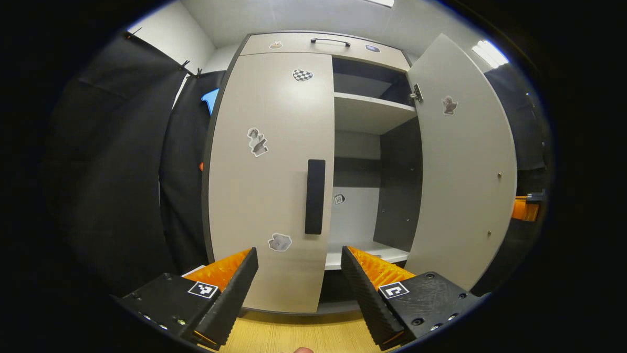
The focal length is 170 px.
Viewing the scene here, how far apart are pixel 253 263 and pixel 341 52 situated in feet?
1.729

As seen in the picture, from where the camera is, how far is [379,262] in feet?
0.363

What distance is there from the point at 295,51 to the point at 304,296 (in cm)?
68.4

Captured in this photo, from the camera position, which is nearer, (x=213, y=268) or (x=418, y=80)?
(x=213, y=268)

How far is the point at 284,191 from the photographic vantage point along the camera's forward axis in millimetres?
306

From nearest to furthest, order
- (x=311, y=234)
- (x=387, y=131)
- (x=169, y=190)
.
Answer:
(x=311, y=234)
(x=387, y=131)
(x=169, y=190)

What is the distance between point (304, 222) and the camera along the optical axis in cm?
30.8

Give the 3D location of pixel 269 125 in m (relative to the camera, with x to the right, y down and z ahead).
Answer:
(-0.086, -0.112, 0.302)

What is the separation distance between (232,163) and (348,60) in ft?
1.409

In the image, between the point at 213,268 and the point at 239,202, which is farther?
the point at 239,202

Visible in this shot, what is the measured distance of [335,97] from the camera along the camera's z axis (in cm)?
34.6

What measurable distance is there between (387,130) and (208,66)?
215.1 cm

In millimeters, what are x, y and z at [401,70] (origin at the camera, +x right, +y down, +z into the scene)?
(270, -361, 349)

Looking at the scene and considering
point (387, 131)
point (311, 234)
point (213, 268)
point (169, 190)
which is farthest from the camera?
point (169, 190)

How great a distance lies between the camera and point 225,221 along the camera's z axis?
0.295 metres

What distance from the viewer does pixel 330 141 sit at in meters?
0.307

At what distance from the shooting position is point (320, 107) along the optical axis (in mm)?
307

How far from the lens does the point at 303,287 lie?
1.006ft

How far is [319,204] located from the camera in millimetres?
291

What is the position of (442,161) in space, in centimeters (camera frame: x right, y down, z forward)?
(29.1, -3.8, 29.1)

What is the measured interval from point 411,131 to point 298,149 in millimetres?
346

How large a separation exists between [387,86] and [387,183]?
0.397 metres
